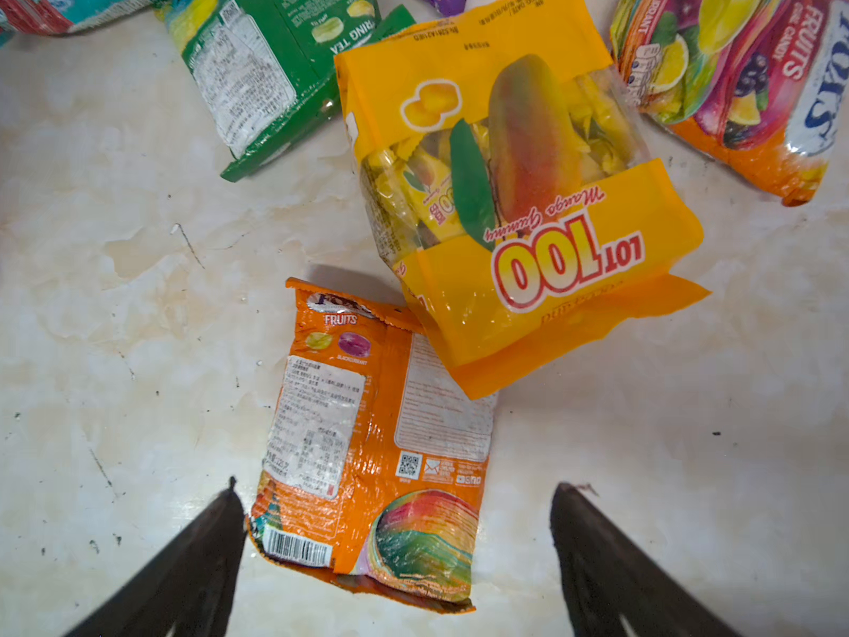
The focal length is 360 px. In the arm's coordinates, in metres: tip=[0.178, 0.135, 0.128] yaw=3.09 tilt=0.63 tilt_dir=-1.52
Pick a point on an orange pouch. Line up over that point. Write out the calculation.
Orange pouch: pixel (365, 507)
Spot straight below the gripper: (404, 438)
Offset right in the image ≈ -0.020 m
Offset up in the image ≈ -0.031 m
Image right, in the arm's axes = (cos(yaw), sin(yaw)) = (cos(3.09), sin(3.09)) = (-0.999, 0.052)
Image up, in the arm's axes = (-sin(yaw), cos(yaw)) = (-0.052, -0.999)
Move = offset right × image right + offset up × image up = -0.020 × (-0.999, 0.052) + (-0.031) × (-0.052, -0.999) = (0.022, 0.030) m
Target = tip + move = (0.178, 0.135) + (0.022, 0.030) = (0.200, 0.165) m
Distance to move = √(0.022² + 0.030²) = 0.037 m
Lined up before moving (within 0.02 m)? 0.037 ≥ 0.02, so no
